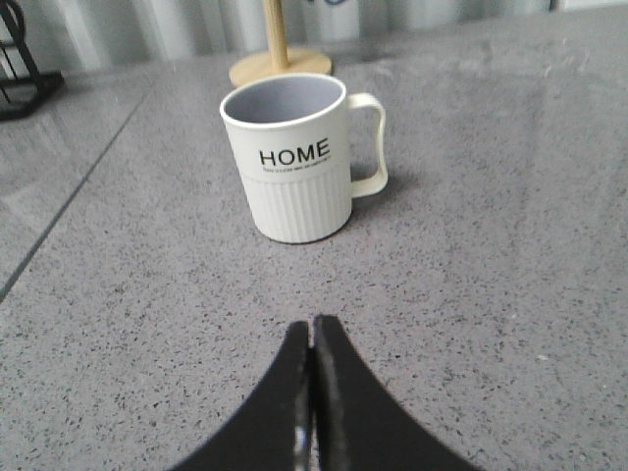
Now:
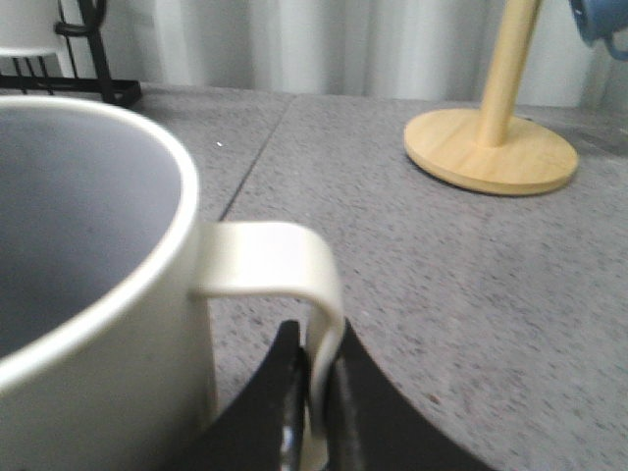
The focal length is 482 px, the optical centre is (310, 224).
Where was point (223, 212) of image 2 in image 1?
[117, 135]
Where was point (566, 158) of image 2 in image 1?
[323, 69]
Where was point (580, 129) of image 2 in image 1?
[352, 50]
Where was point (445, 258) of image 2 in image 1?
hidden
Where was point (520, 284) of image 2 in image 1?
hidden
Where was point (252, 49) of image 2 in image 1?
[137, 33]
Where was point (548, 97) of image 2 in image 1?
[342, 32]
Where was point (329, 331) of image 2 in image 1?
moved
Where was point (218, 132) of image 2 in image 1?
[116, 94]
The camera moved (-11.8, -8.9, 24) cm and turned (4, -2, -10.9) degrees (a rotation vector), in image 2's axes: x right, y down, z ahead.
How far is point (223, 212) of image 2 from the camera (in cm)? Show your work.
Same point in image 1: (117, 135)
Lens distortion: small
Corrected for the turn = (117, 135) rotated by (-4, 2, 10.9) degrees = (155, 138)
Shift in y = 138 - 212 = -74 px
Pixels from centre = 138 - 224 = -86 px
Depth = (focal length × move down - pixels from centre × move ahead) / shift = (482 × (-8.9) - (-86) × 24) / (-74) = (-4289.8 - (-2064)) / (-74) = -2225.8 / (-74) = 30.1 cm
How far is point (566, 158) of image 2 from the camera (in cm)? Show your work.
Same point in image 1: (323, 69)
Lens distortion: small
Corrected for the turn = (323, 69) rotated by (-4, 2, 10.9) degrees = (365, 112)
Shift in x = 365 - 566 = -201 px
Pixels from centre = 365 - 310 = 55 px
Depth = (focal length × move right - pixels from centre × move ahead) / shift = (482 × (-11.8) - 55 × 24) / (-201) = (-5687.6 - 1320) / (-201) = -7007.6 / (-201) = 34.9 cm
